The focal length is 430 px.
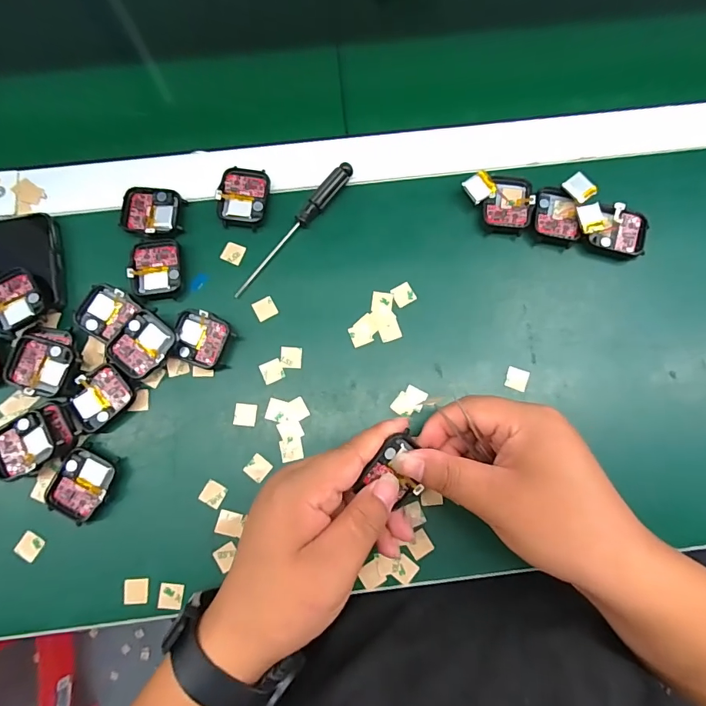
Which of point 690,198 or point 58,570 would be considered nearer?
point 58,570

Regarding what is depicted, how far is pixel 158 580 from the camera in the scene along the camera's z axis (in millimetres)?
295

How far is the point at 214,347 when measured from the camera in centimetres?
31.4

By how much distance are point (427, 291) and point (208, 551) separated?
240mm

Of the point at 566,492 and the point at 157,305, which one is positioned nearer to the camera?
the point at 566,492

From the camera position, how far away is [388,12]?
2.956 ft

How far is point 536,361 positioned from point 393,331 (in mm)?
108

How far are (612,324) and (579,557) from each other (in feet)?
0.62

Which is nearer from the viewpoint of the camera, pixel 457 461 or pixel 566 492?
pixel 566 492

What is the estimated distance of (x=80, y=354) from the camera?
31.7 centimetres

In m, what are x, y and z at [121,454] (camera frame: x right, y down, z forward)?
(-0.163, 0.071, 0.310)

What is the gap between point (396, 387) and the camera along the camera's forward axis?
0.32 meters

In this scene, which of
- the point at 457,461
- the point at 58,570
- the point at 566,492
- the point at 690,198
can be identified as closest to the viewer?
the point at 566,492

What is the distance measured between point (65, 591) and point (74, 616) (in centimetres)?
1.7

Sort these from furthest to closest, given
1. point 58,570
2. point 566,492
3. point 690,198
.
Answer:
point 690,198, point 58,570, point 566,492

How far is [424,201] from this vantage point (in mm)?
336

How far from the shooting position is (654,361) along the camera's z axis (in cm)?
32.0

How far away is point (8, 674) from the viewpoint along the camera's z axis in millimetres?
957

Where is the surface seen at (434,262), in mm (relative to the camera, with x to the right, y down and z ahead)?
(63, -69, 333)

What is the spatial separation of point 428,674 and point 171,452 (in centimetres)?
21.2

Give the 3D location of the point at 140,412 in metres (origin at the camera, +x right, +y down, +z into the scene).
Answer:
(-0.153, 0.043, 0.316)

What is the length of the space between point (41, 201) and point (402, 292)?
293mm

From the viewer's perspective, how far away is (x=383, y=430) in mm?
262
